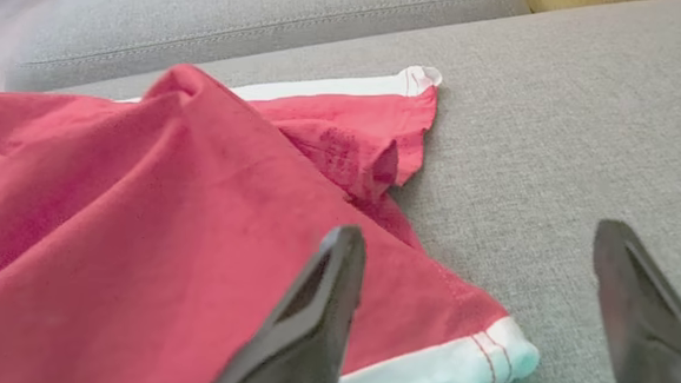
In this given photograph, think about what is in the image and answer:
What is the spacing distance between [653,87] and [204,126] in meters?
0.22

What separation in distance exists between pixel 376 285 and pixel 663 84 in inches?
8.41

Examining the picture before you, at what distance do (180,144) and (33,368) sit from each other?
2.73 inches

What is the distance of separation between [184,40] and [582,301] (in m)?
0.52

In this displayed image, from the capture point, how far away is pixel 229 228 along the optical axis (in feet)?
0.58

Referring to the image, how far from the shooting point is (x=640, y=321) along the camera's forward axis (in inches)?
3.01

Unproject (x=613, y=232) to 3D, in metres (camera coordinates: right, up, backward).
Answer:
(0.046, -0.007, -0.092)

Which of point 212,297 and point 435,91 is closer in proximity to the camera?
point 212,297

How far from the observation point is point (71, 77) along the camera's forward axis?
0.62 meters

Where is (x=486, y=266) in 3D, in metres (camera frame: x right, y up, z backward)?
(0.050, -0.027, -0.198)

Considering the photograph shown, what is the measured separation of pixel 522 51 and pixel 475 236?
18.0 cm

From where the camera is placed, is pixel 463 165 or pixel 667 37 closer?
pixel 463 165

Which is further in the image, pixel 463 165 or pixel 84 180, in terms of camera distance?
pixel 463 165

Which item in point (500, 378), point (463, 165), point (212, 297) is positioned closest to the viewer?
point (500, 378)

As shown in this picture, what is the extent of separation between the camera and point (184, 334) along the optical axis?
0.17 meters

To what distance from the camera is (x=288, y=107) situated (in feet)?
0.96

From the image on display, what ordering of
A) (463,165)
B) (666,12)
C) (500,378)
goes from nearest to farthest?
(500,378), (463,165), (666,12)

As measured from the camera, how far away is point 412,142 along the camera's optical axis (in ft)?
0.84

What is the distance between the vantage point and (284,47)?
2.012ft

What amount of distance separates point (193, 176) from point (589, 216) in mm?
138

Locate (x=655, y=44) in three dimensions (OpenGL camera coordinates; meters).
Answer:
(0.191, 0.091, -0.325)

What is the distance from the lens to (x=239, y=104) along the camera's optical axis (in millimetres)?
184

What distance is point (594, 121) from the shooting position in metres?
0.26
